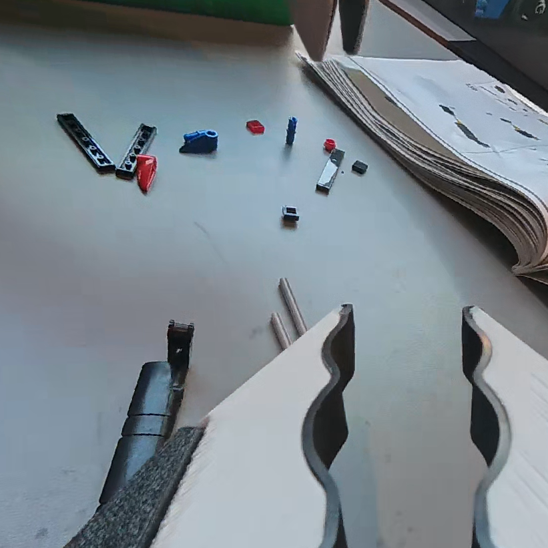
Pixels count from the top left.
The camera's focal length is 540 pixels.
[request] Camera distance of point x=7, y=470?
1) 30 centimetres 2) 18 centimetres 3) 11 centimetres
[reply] 2) 18 centimetres
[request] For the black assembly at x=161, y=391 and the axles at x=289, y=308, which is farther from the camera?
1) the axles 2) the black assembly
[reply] 1) the axles
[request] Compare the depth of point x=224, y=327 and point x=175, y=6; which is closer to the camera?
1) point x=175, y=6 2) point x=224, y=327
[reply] 2) point x=224, y=327
